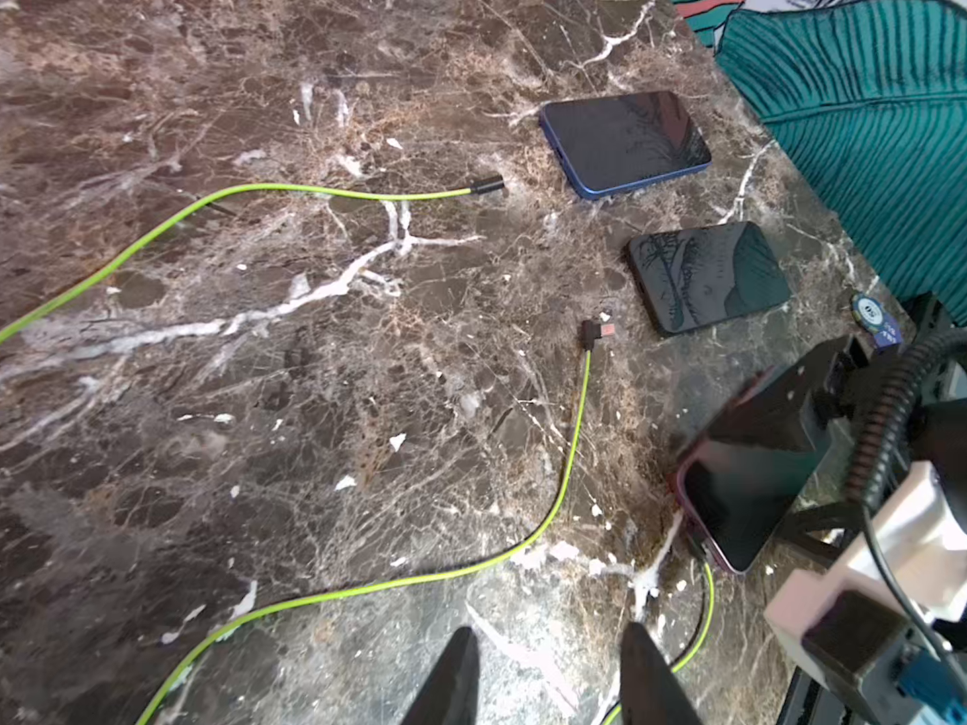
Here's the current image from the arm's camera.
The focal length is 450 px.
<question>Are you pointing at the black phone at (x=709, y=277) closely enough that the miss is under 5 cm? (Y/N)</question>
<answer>N.</answer>
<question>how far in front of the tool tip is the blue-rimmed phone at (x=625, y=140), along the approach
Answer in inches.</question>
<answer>~12.7 in.</answer>
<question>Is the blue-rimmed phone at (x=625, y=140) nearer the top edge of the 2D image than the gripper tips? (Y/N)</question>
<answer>Y.</answer>
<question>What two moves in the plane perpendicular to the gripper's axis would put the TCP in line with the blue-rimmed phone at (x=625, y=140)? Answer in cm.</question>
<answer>Right 5.9 cm / up 9.1 cm.</answer>
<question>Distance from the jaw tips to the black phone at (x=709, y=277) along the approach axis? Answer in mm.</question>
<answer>~274 mm.</answer>
